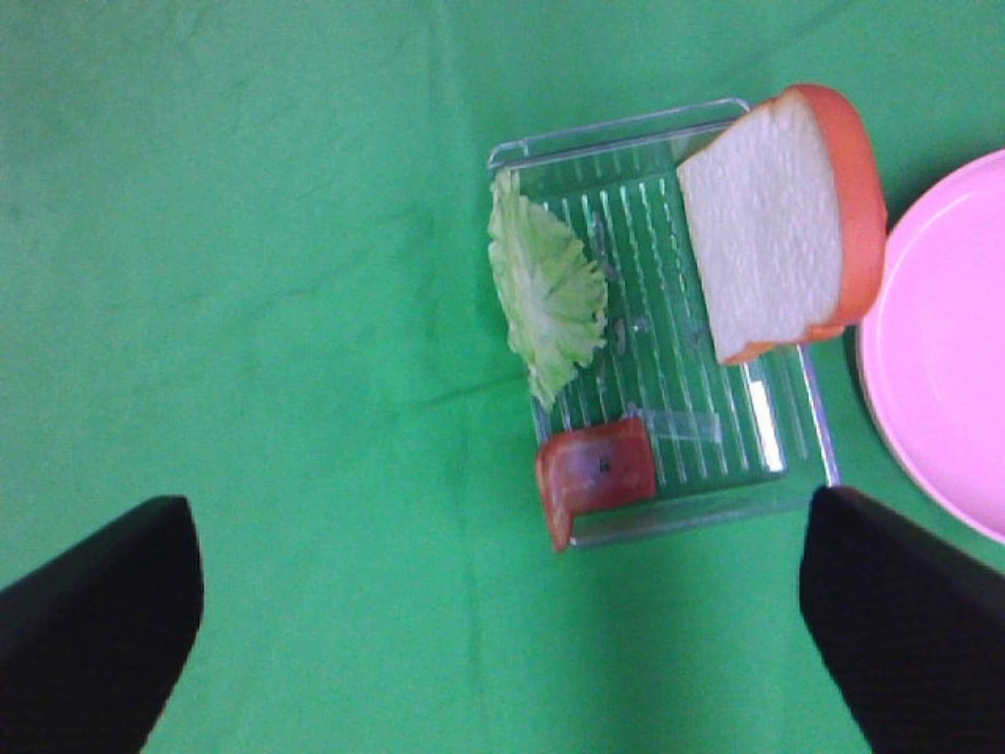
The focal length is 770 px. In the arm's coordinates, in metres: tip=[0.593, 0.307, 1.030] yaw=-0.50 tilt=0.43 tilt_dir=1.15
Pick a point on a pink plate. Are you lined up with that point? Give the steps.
Pink plate: at (958, 362)
Going straight down, the gripper lands at: (506, 440)
Gap right in the picture ≈ 0.234 m
Gap up in the picture ≈ 0.045 m
Picture right, in the arm's axes = (cos(yaw), sin(yaw)) = (cos(-0.50), sin(-0.50)) = (0.878, -0.479)
Picture up, in the arm's axes = (-sin(yaw), cos(yaw)) = (0.479, 0.878)
Move = gap right × picture right + gap up × picture up = 0.234 × (0.878, -0.479) + 0.045 × (0.479, 0.878) = (0.227, -0.073) m
Goal = tip + move = (0.593, 0.307) + (0.227, -0.073) = (0.820, 0.234) m
Distance to move = √(0.227² + (-0.073)²) = 0.238 m
Lined up (within 0.02 m)? 0.238 ≥ 0.02, so no
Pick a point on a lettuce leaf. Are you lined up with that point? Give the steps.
Lettuce leaf: at (548, 307)
Going straight down, the gripper lands at: (506, 440)
Gap right in the picture ≈ 0.021 m
Gap up in the picture ≈ 0.070 m
Picture right, in the arm's axes = (cos(yaw), sin(yaw)) = (cos(-0.50), sin(-0.50)) = (0.878, -0.479)
Picture up, in the arm's axes = (-sin(yaw), cos(yaw)) = (0.479, 0.878)
Move = gap right × picture right + gap up × picture up = 0.021 × (0.878, -0.479) + 0.070 × (0.479, 0.878) = (0.052, 0.051) m
Goal = tip + move = (0.593, 0.307) + (0.052, 0.051) = (0.645, 0.358) m
Distance to move = √(0.052² + 0.051²) = 0.073 m
Lined up (within 0.02 m)? 0.073 ≥ 0.02, so no
